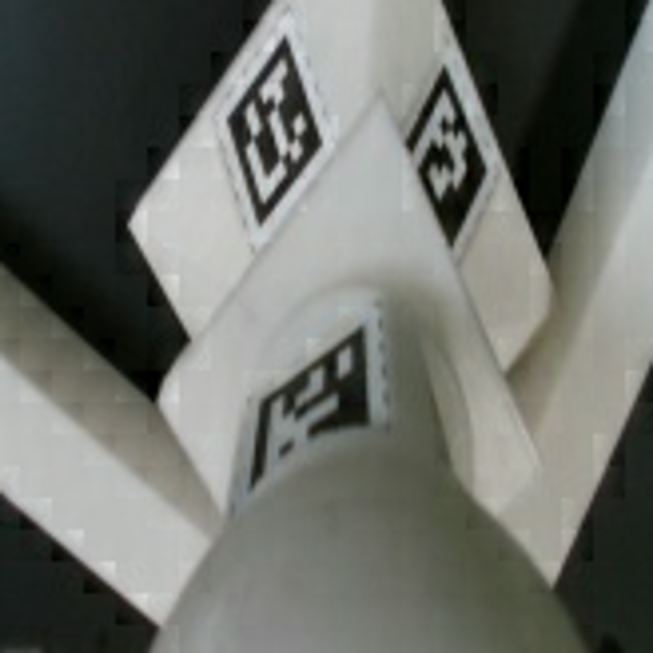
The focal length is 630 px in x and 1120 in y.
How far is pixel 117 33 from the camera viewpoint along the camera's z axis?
0.584 ft

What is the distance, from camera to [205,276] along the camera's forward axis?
5.98 inches

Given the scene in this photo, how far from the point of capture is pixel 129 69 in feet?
0.589

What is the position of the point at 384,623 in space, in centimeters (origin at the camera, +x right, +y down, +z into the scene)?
(0.6, 1.7, 6.3)

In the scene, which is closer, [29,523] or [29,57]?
[29,57]

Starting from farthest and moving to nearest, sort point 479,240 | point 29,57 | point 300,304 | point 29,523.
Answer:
1. point 29,523
2. point 29,57
3. point 479,240
4. point 300,304

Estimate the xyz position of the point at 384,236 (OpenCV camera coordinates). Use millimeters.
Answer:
(12, -10, 130)

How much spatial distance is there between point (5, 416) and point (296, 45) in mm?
92

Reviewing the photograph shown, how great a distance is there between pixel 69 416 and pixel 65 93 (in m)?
0.054

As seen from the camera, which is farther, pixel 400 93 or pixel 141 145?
pixel 141 145

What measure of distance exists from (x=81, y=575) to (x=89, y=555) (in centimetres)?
4.0

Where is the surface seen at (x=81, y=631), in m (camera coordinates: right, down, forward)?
(-0.081, 0.057, 0.206)

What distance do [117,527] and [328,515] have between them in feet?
0.365

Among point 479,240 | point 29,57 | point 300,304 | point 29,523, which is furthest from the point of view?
point 29,523

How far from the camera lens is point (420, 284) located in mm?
132

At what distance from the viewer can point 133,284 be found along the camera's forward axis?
0.621ft

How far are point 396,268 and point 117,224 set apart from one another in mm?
95

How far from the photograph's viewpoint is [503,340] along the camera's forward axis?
15.9cm

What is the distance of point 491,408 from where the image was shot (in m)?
0.135

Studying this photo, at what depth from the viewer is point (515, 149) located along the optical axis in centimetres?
18.8

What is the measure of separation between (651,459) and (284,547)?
174mm

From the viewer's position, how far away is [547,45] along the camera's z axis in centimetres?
18.4

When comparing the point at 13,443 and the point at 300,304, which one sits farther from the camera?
the point at 13,443
